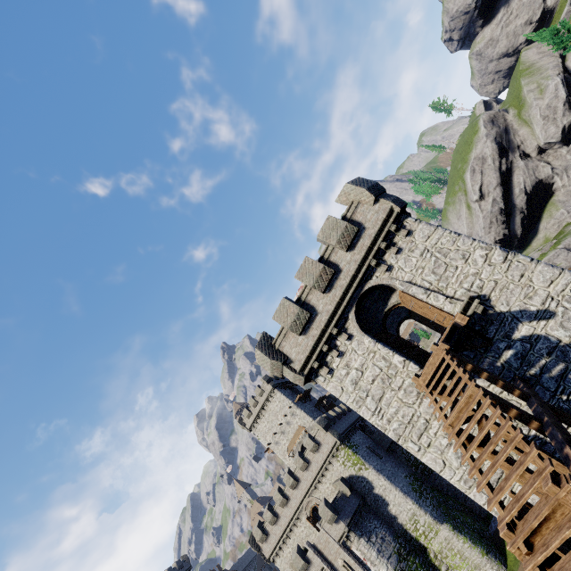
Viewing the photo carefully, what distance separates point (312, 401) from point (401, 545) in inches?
1110

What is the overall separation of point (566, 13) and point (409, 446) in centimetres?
9331

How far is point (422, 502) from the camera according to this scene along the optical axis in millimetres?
34500

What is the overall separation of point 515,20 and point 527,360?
9313 centimetres

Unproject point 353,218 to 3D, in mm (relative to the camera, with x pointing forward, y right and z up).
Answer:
(15227, 3640, 3593)

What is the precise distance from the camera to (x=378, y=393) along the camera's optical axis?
44.2ft

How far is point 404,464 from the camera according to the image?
138 ft

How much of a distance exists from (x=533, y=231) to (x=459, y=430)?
243ft

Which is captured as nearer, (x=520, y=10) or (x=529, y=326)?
(x=529, y=326)

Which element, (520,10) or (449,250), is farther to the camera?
(520,10)

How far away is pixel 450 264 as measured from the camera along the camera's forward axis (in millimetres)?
13195

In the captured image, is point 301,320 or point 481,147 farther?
point 481,147

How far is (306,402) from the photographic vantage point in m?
57.0

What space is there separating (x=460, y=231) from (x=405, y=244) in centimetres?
6604

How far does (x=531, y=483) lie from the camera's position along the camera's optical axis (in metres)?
5.68

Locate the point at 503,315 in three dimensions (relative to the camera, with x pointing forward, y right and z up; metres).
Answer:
(11.94, 9.12, -1.25)

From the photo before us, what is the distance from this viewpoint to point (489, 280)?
1240 centimetres

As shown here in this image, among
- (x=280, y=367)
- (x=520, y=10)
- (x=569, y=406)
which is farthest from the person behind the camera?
(x=520, y=10)

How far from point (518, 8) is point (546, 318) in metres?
91.6

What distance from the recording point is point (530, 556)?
5344mm

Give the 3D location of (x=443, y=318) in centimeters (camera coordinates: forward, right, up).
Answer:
(1354, 751, -159)

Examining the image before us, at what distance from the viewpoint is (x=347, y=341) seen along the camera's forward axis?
575 inches

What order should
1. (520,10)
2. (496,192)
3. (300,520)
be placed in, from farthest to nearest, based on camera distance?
(520,10) → (496,192) → (300,520)
